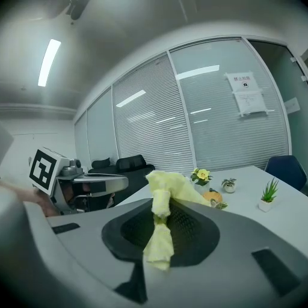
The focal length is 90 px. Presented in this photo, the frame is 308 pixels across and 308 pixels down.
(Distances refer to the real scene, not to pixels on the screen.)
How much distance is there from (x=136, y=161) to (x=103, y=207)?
0.949 m

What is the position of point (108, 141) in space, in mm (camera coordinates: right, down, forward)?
(-840, -234, 1566)

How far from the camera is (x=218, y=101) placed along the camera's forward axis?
70.0cm

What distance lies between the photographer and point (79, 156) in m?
2.470

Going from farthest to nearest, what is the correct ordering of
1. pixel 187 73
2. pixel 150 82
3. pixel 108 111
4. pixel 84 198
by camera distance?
1. pixel 108 111
2. pixel 150 82
3. pixel 187 73
4. pixel 84 198

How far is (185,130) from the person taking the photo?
90.3 centimetres

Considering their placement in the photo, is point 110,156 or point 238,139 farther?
point 110,156

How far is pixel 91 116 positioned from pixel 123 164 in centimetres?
172.9

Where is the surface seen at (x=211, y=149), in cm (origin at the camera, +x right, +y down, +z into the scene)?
(57.0, -4.5, 78.8)

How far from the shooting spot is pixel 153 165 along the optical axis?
1.124m

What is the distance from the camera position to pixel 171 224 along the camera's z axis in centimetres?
9.2

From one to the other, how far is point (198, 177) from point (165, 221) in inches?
15.72

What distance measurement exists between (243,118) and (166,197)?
3.421 ft

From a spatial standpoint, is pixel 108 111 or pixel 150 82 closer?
pixel 150 82

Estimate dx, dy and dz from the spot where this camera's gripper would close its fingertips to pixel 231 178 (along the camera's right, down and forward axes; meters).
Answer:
(0.421, 0.086, 0.278)

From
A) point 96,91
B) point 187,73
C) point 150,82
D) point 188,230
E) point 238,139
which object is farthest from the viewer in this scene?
point 96,91

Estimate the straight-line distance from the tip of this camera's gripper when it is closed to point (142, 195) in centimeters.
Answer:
57.1

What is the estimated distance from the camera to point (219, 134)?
73.5 cm

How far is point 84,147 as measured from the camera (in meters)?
2.150

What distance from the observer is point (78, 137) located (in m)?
2.405

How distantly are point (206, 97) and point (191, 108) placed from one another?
192 millimetres

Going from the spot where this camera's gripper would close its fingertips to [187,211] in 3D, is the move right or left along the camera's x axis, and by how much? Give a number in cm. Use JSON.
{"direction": "right", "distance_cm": 2.7}

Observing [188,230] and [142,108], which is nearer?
[188,230]

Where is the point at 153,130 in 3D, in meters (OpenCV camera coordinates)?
(-0.013, -0.284, 1.089)

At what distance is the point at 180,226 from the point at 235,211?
1.218 feet

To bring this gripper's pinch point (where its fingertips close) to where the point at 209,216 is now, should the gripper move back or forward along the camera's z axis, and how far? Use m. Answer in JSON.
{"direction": "back", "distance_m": 0.055}

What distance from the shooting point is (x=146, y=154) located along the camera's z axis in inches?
46.01
